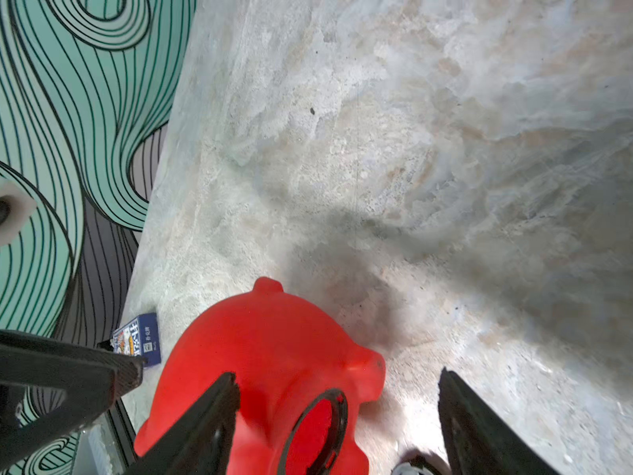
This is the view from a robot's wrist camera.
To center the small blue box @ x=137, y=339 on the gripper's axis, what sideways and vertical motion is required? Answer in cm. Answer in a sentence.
Shift 23 centimetres to the left and 16 centimetres down.
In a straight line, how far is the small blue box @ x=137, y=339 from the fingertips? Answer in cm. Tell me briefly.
About 33 centimetres straight-line.
